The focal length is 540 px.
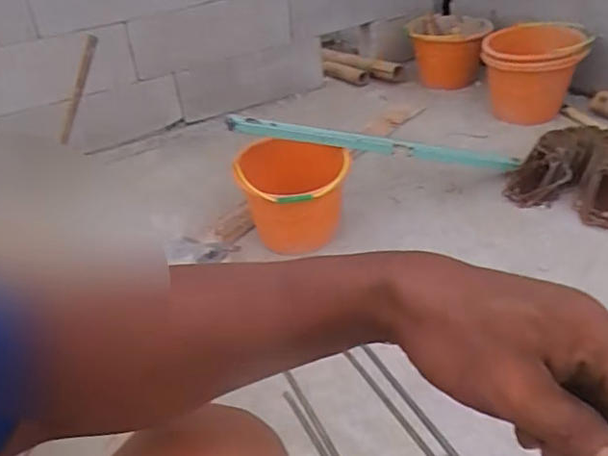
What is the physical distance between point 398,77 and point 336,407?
163.7 centimetres

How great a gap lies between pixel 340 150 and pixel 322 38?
121.4cm

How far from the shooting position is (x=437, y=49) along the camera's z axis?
2.041m

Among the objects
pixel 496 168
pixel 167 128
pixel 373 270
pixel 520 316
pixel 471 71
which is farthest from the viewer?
pixel 167 128

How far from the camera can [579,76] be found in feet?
6.008

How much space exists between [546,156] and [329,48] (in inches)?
49.62

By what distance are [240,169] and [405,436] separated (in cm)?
87.8

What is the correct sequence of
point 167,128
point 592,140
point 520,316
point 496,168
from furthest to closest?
1. point 167,128
2. point 496,168
3. point 592,140
4. point 520,316

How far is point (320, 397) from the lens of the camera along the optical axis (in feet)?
3.174

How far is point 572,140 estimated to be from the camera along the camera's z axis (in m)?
1.403

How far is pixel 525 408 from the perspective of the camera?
0.214 metres

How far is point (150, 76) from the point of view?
2.150 m

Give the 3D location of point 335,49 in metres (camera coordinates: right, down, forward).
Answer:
(0.140, -0.803, 2.411)

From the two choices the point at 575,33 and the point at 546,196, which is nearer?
the point at 546,196

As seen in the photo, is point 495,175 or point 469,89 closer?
point 495,175

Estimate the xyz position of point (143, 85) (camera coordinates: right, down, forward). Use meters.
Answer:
(-0.660, -0.589, 2.193)

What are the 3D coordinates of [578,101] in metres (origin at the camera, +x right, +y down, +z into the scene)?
(0.968, -0.446, 1.906)

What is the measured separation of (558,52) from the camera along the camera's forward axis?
5.719ft

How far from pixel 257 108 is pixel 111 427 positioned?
2.340 meters

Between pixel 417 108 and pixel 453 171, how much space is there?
734mm

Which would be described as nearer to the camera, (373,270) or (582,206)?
(373,270)

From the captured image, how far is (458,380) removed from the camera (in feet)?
0.734

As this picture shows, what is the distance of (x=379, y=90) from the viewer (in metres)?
2.316
